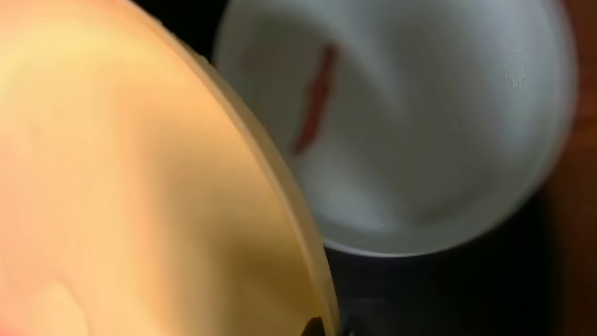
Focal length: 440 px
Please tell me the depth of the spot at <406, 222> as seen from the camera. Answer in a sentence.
The spot at <406, 222> sits about 24.9 cm away.

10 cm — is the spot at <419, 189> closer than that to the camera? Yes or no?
No

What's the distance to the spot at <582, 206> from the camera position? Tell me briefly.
26.5 cm or so.

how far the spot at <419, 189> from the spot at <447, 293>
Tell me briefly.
approx 6.3 cm

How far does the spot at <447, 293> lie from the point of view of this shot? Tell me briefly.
Estimated at 24.6 cm.

